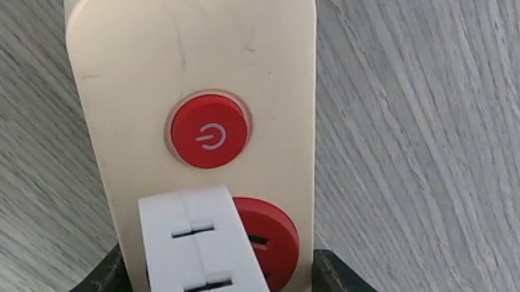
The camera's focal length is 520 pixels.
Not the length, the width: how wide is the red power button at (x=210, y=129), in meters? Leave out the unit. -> 0.016
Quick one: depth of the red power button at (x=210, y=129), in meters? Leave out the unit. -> 0.103
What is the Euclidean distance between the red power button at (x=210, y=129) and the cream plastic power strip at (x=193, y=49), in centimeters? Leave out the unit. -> 1.6
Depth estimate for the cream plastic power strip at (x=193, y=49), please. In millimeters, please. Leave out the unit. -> 95
